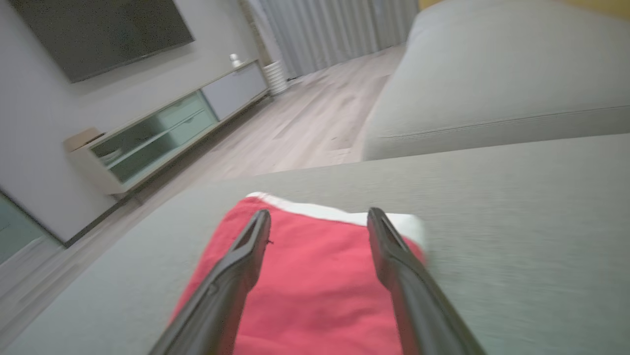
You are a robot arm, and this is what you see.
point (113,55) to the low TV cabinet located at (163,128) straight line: 0.639 m
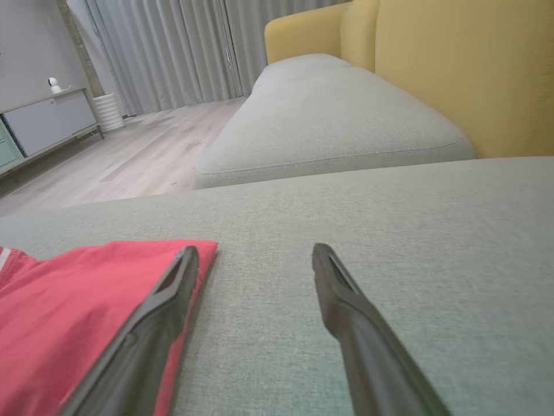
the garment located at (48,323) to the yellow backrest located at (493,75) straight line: 0.697 m
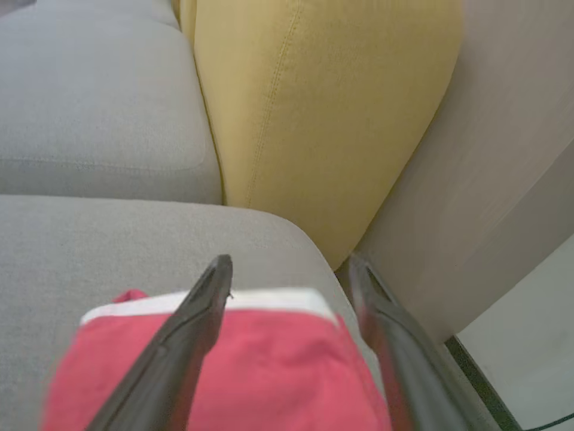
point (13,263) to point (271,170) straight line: 0.332 m
